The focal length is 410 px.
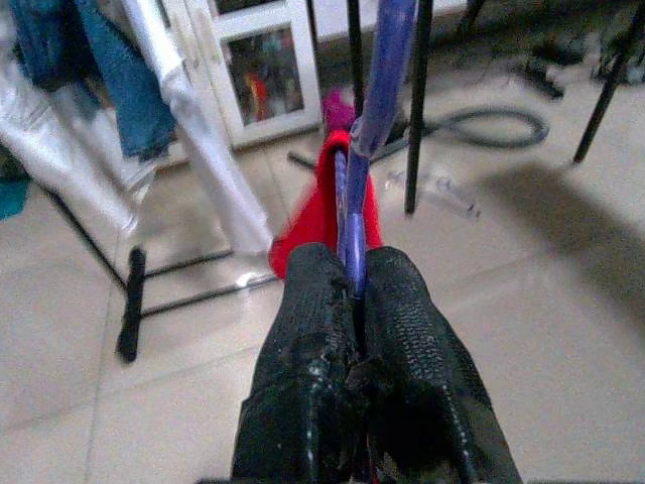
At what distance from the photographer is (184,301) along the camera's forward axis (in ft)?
3.45

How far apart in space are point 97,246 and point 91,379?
304 millimetres

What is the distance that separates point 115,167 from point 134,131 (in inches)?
6.42

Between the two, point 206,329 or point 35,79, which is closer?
point 35,79

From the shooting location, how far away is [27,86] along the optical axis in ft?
1.95

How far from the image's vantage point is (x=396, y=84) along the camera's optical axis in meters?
0.06

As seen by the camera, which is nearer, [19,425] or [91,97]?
[91,97]

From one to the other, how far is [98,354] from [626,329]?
1183 mm

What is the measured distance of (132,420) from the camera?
848 mm

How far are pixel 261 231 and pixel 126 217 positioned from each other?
0.28 meters

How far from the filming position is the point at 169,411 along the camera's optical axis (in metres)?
0.85

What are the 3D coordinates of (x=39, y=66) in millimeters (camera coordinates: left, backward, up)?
(397, -584, 244)

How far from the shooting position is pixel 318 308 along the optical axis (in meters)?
0.07

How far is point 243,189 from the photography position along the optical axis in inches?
31.40

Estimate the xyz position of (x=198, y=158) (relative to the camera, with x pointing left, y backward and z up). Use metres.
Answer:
(0.208, -0.705, 0.135)

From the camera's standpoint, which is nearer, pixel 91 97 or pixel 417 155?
pixel 91 97

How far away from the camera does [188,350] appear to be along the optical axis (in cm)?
94.7
